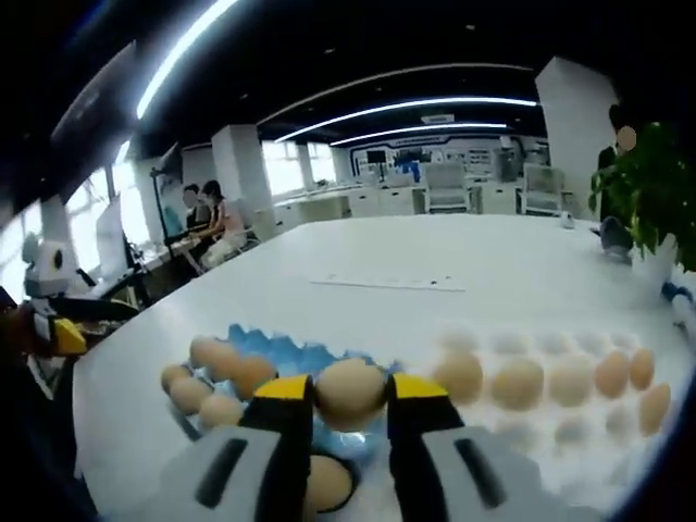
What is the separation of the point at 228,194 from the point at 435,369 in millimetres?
4558

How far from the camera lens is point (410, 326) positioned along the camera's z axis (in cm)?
27.7

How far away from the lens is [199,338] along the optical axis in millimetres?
223

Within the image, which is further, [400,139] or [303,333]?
[400,139]

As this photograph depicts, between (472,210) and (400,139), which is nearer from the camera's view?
(472,210)

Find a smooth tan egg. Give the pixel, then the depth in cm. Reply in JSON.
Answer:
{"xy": [349, 392], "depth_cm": 9.9}

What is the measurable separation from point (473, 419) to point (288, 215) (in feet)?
11.000

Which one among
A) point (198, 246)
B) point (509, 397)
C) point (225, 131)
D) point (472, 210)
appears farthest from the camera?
point (225, 131)

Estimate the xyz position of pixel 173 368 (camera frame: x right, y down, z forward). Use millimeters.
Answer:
(-195, 108, 178)

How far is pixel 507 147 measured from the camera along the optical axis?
496.7 cm

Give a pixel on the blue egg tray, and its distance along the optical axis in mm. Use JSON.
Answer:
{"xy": [272, 350], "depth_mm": 235}

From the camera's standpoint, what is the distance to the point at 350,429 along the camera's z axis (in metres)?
0.096

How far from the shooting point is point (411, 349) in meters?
0.239

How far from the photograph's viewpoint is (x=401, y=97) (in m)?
3.625

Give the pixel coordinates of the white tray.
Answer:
(564, 434)

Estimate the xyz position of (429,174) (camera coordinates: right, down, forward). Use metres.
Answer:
(0.812, -0.988, 2.138)

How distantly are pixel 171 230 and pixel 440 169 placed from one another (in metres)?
2.534

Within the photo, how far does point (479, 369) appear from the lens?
136mm

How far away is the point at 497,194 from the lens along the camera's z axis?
192.5 cm

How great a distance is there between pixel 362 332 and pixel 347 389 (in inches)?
7.35
